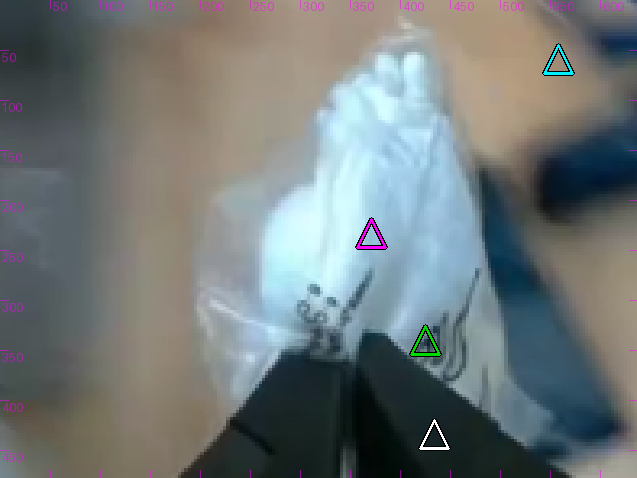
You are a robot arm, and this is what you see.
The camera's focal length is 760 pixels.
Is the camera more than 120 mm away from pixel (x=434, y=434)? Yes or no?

no

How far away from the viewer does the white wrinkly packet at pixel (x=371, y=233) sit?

approximately 116 mm

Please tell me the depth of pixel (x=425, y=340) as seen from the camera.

approximately 122 mm

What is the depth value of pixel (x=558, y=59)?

approximately 290 mm

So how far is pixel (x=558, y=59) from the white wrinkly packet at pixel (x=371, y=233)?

approximately 203 mm

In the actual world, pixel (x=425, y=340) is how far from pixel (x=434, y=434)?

approximately 48 mm

